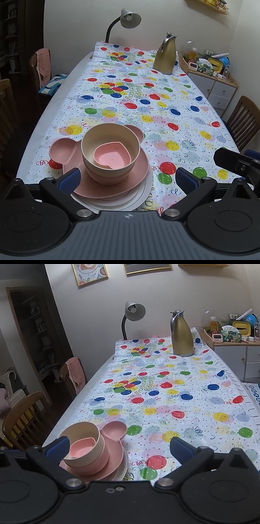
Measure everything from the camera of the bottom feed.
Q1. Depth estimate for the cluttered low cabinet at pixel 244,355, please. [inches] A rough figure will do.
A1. 36 inches

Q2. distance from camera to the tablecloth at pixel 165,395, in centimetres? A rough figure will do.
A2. 60 centimetres

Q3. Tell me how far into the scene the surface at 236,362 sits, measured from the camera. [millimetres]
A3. 952 millimetres

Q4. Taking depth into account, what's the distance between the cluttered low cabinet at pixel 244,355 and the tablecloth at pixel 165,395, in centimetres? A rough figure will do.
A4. 85 centimetres

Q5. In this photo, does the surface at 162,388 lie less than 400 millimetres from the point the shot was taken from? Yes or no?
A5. no

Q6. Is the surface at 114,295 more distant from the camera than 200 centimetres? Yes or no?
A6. no

